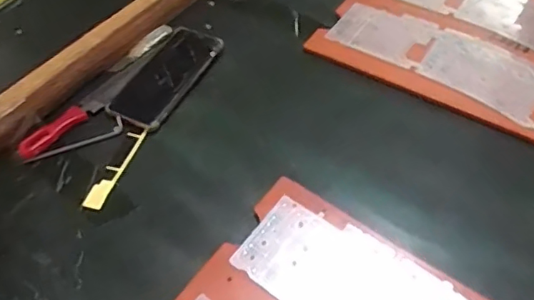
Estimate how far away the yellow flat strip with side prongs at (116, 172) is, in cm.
60.1
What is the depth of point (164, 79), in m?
0.684
